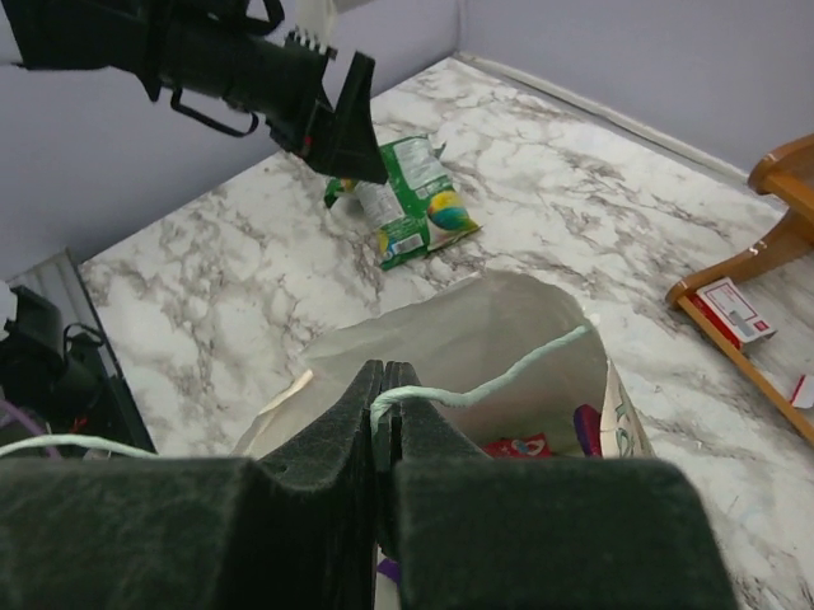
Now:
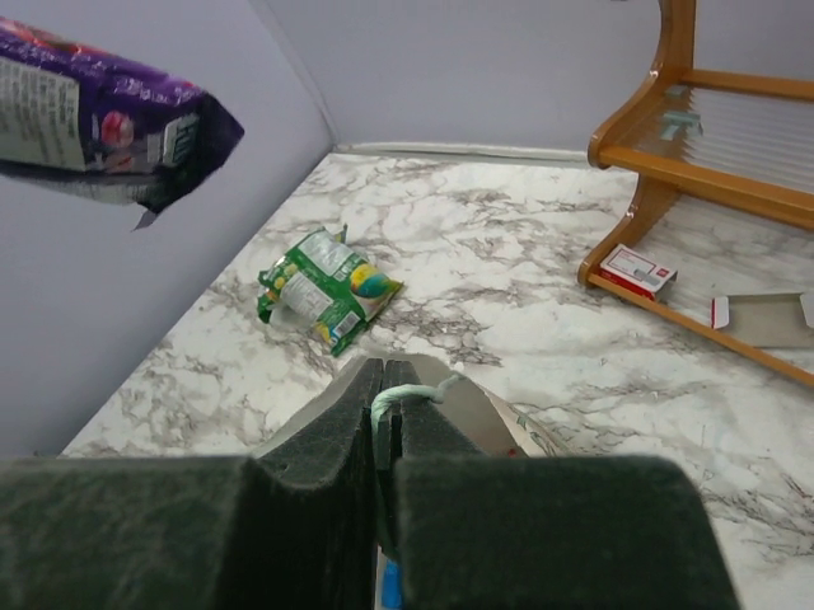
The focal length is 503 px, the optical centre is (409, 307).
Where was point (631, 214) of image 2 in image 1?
[755, 250]
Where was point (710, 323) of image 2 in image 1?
[789, 398]
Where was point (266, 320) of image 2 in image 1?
[328, 207]
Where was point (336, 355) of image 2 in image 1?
[385, 269]
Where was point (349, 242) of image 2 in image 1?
[441, 160]
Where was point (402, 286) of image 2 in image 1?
[479, 230]
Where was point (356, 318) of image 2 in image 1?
[420, 242]
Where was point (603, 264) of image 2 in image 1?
[700, 292]
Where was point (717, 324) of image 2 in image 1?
[797, 403]
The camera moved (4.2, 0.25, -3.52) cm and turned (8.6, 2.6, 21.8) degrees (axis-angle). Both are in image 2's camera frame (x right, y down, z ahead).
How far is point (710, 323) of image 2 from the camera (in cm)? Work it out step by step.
Match in image 1: (789, 398)
Lens distortion: small
With the camera's turn undone = (789, 398) rotated by (-8.6, -2.6, -21.8) degrees = (781, 329)
Shift in x = 781 - 710 = 71 px
Pixels from centre = 781 - 409 = 372 px
Depth = (focal length × move right - pixels from centre × move ahead) / shift = (503 × 4.2 - 372 × (-3.52)) / 71 = (2112.6 - (-1309.44)) / 71 = 3422.04 / 71 = 48.2 cm
